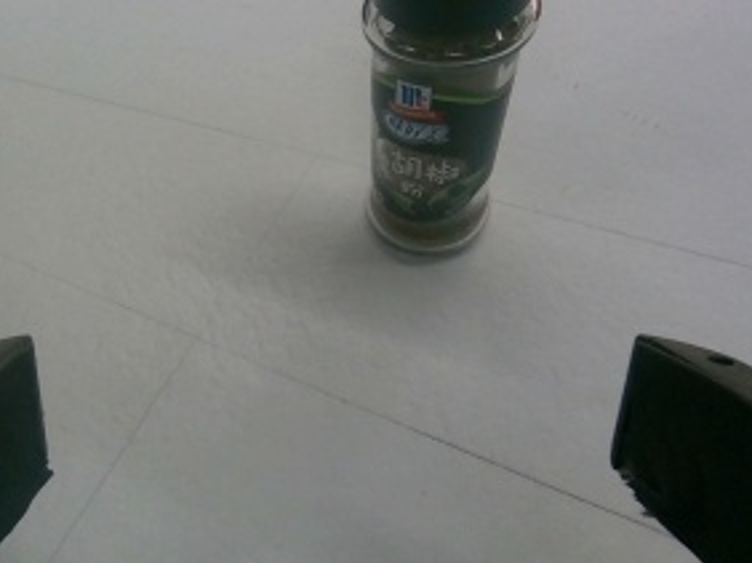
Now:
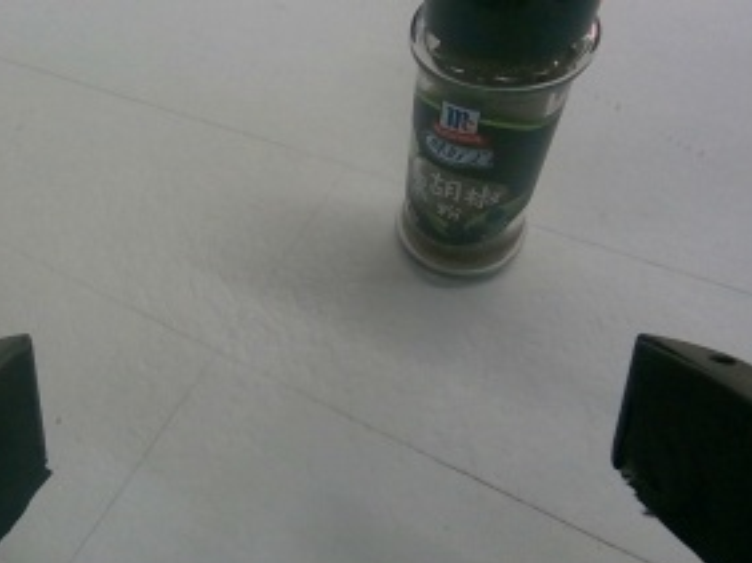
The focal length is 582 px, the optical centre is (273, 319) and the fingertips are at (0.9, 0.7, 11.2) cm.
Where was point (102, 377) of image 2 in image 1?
[85, 369]
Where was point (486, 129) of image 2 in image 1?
[439, 104]
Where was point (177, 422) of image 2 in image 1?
[158, 407]
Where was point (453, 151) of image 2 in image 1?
[410, 128]
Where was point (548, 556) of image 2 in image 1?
[522, 514]
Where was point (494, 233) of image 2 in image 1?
[457, 208]
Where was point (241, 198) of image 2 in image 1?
[215, 191]
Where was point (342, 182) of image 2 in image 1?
[312, 170]
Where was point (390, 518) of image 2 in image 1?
[370, 488]
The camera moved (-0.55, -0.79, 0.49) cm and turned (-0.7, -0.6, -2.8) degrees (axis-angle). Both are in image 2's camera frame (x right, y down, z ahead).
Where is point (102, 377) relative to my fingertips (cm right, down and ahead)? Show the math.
In image 1: (85, 369)
Lens distortion: small
Corrected for the turn = (85, 369) rotated by (0.7, 0.6, 2.8) degrees = (90, 353)
Parallax in y = 353 - 377 = -24 px
Pixels from centre = 353 - 319 = 34 px
Depth = (focal length · move down - pixels from centre · move ahead) / parallax = (582 · (-0.79) - 34 · 0.49) / (-24) = (-459.78 - 16.66) / (-24) = -476.44 / (-24) = 19.9 cm
Right of the camera = (x - centre x) · depth / focal length = (102 - 273) · 19.9 / 582 = -5.8 cm
Down from the camera = (y - centre y) · depth / focal length = (377 - 319) · 19.9 / 582 = 2.0 cm
From the fingertips = (right, down, depth) - fingertips = (-5.8, 2.0, 19.9) - (0.9, 0.7, 11.2) = (-6.7, 1.3, 8.7) cm
Between the fingers? no
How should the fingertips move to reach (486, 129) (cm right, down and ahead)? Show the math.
In image 1: (439, 104)
Lens distortion: small
Corrected for the turn = (439, 104) rotated by (0.7, 0.6, 2.8) degrees = (457, 104)
Parallax in x = 457 - 486 = -29 px
Pixels from centre = 457 - 273 = 184 px
Depth = (focal length · move right - pixels from centre · move ahead) / parallax = (582 · (-0.55) - 184 · 0.49) / (-29) = (-320.1 - 90.16) / (-29) = -410.26 / (-29) = 14.1 cm
Right of the camera = (x - centre x) · depth / focal length = (486 - 273) · 14.1 / 582 = 5.2 cm
Down from the camera = (y - centre y) · depth / focal length = (129 - 319) · 14.1 / 582 = -4.6 cm
From the fingertips = (right, down, depth) - fingertips = (5.2, -4.6, 14.1) - (0.9, 0.7, 11.2) = (4.3, -5.3, 2.9) cm
Between the fingers? no
